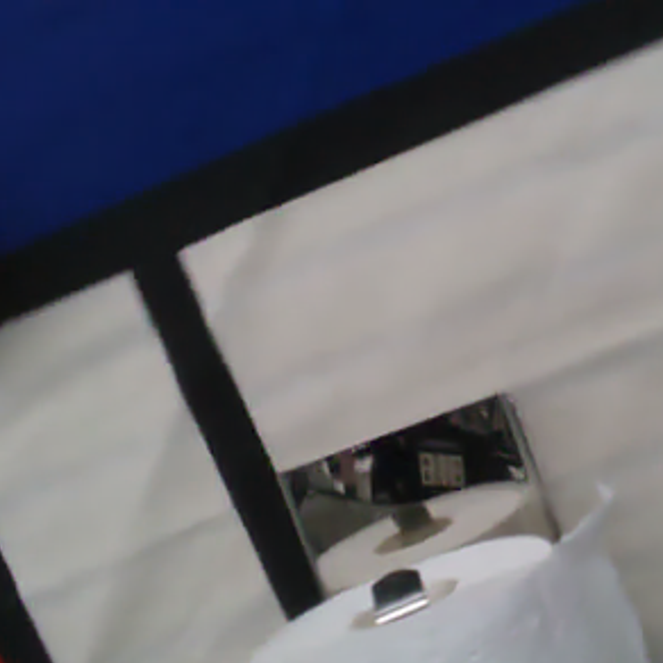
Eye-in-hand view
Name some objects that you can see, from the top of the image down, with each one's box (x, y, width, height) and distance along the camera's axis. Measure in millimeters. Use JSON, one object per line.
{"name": "metal toilet paper holder", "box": [279, 395, 282, 182], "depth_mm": 404}
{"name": "white toilet paper roll", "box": [318, 484, 231, 109], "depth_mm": 403}

